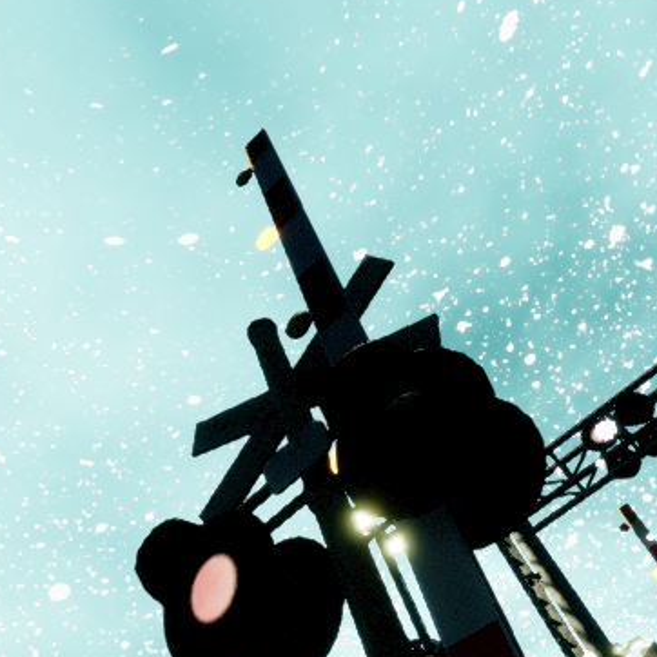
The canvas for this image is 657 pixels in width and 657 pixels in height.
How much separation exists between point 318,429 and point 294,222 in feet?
6.50

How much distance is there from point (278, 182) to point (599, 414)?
386 inches

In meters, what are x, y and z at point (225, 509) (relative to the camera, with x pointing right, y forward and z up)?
(-0.62, 3.39, -1.11)

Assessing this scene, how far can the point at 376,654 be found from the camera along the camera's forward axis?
6.82ft

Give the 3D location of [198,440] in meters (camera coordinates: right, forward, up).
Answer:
(-0.92, 4.02, -0.81)

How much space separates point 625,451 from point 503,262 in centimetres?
634

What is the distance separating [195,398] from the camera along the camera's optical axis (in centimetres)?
579

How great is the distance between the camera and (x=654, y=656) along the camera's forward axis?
977 cm

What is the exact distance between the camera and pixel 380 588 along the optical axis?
2.29 metres

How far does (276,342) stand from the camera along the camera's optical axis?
147 inches

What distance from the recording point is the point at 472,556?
2144 mm

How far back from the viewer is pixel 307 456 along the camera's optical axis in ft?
9.16

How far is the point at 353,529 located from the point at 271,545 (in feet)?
1.24

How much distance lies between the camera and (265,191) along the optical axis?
495cm

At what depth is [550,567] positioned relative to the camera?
11.1m

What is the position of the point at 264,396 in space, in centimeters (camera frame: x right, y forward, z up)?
(-43, 379, -48)

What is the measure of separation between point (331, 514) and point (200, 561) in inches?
28.5
